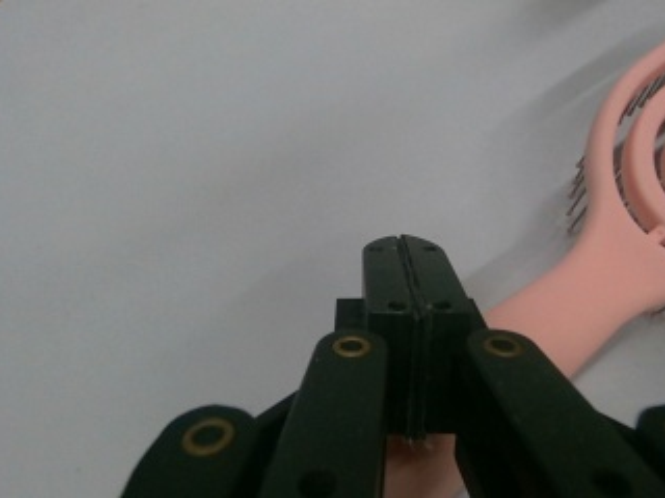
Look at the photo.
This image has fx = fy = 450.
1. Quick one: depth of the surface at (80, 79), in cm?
Roughly 19.7 cm from the viewpoint.
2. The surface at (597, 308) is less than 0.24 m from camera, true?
yes
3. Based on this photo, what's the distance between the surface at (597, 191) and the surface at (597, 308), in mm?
approx 27 mm
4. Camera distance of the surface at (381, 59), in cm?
I'd estimate 18.0 cm.
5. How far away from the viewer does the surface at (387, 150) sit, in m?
0.159 m or so.
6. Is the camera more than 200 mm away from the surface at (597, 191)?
no
